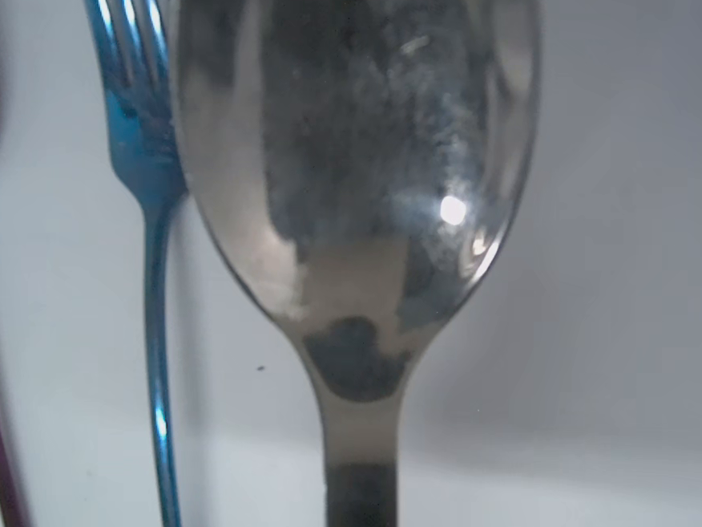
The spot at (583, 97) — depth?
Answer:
It's roughly 9.9 centimeters from the lens.
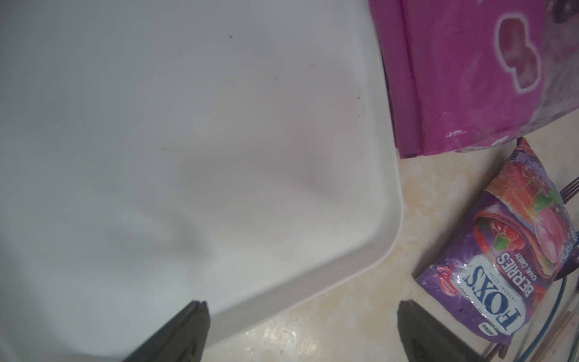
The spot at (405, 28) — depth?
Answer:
It's roughly 10.1 centimeters from the lens.
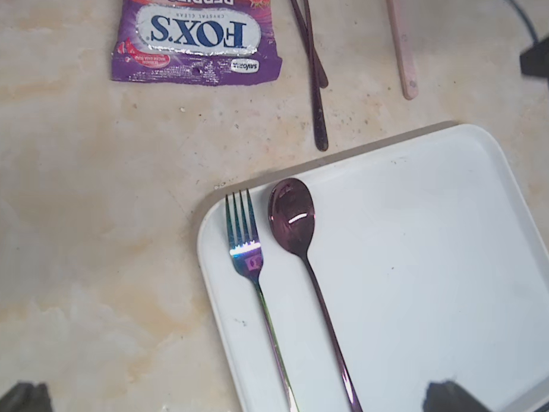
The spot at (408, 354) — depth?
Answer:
It's roughly 33.6 centimeters from the lens.
